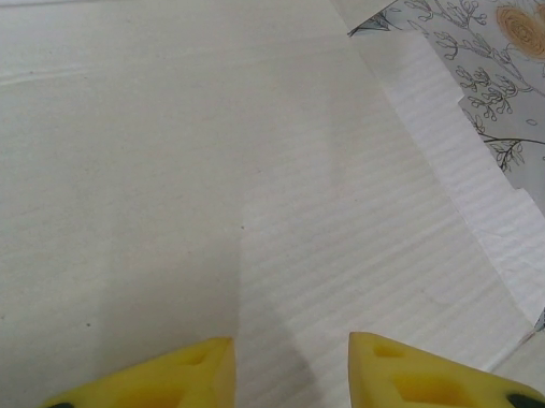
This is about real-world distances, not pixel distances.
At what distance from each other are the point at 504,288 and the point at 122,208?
127mm

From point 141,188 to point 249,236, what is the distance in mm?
32

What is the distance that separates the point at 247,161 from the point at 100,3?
6.9 centimetres

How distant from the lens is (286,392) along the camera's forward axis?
4.03 inches

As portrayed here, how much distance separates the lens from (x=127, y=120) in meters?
0.118

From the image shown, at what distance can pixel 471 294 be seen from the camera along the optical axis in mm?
136

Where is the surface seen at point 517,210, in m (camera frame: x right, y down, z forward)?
(0.096, 0.003, 0.162)

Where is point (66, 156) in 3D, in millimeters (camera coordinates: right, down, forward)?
(-53, -12, 107)

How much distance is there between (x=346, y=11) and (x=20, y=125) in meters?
0.131

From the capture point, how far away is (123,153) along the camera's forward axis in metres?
0.113

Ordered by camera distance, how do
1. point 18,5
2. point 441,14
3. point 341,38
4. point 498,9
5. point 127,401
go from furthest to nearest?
point 498,9, point 441,14, point 341,38, point 18,5, point 127,401

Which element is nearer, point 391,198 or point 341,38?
point 391,198

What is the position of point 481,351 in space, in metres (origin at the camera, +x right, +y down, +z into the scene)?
(0.065, 0.046, 0.128)

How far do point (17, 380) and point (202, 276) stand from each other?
4.4 centimetres

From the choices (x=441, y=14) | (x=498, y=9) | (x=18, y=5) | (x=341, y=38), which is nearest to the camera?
(x=18, y=5)

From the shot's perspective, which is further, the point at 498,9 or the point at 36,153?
the point at 498,9

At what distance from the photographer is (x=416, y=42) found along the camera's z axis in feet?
0.604

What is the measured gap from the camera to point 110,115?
11.6 centimetres

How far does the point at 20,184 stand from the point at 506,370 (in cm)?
14.7

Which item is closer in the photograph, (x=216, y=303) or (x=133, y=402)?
(x=133, y=402)

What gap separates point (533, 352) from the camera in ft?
0.443

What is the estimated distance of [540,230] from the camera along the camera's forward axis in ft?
0.530

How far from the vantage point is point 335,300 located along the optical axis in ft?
0.385
